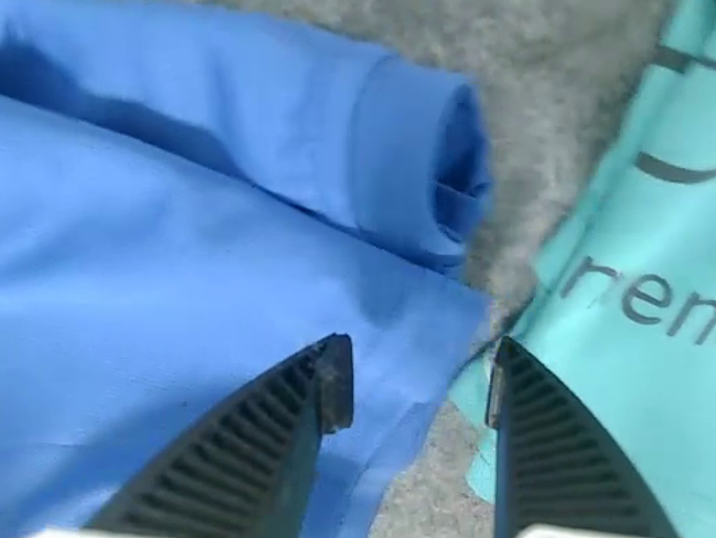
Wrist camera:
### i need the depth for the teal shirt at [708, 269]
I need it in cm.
14.4 centimetres.

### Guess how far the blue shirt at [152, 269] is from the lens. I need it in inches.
5.5 inches.

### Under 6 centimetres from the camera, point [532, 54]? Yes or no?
No.

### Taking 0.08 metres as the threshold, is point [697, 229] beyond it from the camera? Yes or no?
Yes.

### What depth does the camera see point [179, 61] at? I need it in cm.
13.5 centimetres.

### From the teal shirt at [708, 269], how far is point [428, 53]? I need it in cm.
8.6 centimetres.

